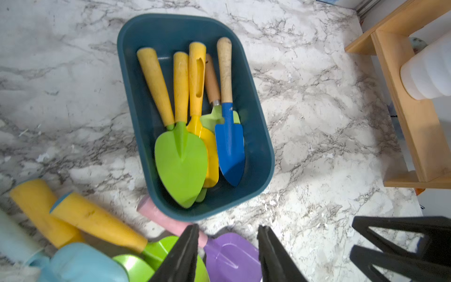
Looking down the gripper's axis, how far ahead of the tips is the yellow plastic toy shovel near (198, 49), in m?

0.201 m

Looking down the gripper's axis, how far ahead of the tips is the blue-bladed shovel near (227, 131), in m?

0.166 m

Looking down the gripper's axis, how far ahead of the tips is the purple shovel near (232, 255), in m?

0.076 m

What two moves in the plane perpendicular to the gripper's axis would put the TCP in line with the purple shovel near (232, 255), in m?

right: 0.008 m, down: 0.153 m

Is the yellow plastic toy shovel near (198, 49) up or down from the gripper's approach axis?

up

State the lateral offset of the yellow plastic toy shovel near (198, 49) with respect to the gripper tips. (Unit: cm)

left: 4.3 cm

